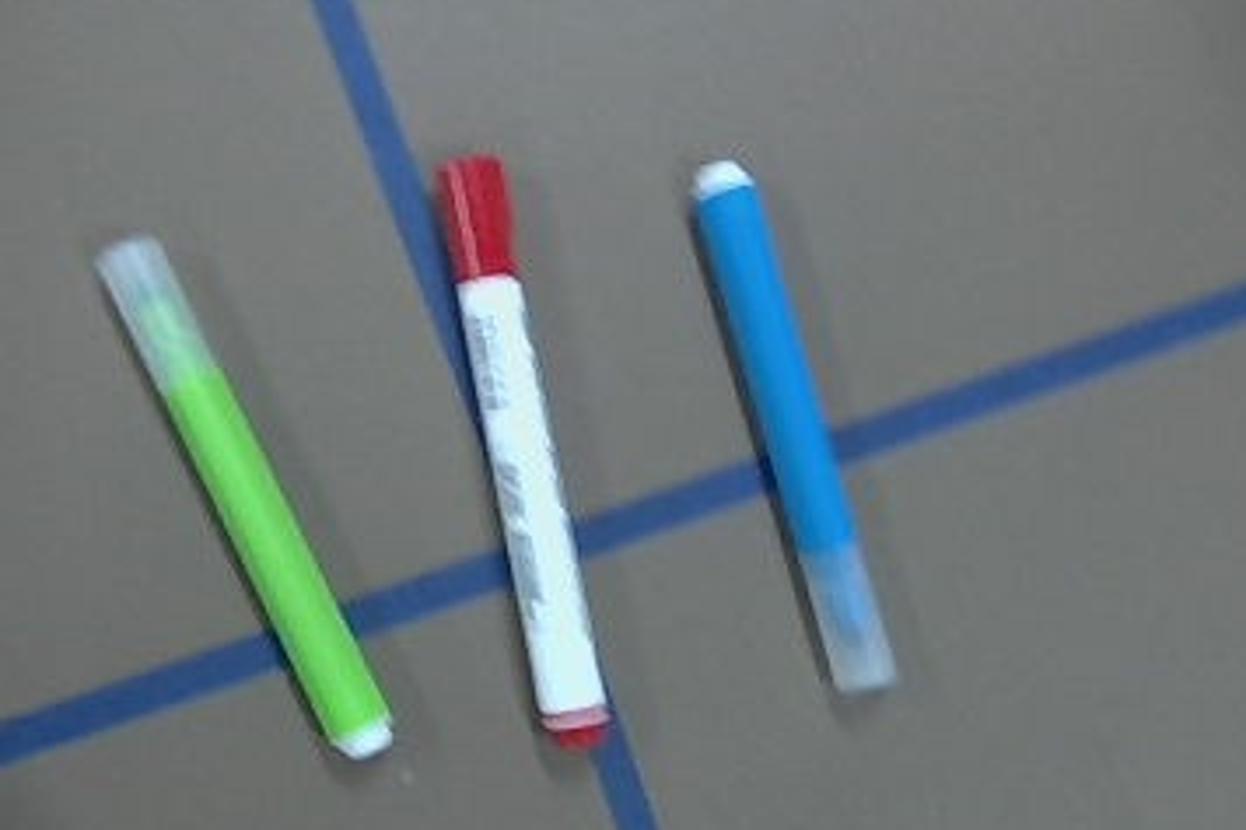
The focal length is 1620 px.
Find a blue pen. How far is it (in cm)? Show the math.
Position in the image: (733, 225)
Opposite edges: (714, 163), (868, 687)
Apparent span = sqrt((868 - 714)^2 + (687 - 163)^2) = 546 px
Physical span ≈ 13.7 cm
Distance from the camera = focal length * physical span / apparent span = 1620 * 13.7 / 546 = 40.6 cm
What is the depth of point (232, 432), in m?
0.389
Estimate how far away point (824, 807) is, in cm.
40.9
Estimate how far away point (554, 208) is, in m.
0.413
